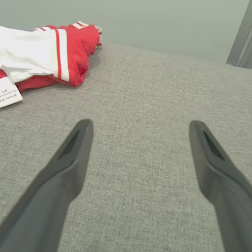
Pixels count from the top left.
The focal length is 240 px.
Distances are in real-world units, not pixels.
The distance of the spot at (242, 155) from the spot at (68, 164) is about 0.192 metres.
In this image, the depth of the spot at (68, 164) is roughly 0.082 metres.
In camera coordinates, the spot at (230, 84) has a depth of 0.329 metres.
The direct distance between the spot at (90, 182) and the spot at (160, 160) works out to 0.063 metres.
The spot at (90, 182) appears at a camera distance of 0.191 metres.
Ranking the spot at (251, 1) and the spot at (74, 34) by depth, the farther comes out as the spot at (251, 1).
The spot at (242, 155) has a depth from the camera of 0.223 metres.
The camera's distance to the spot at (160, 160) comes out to 0.211 metres.
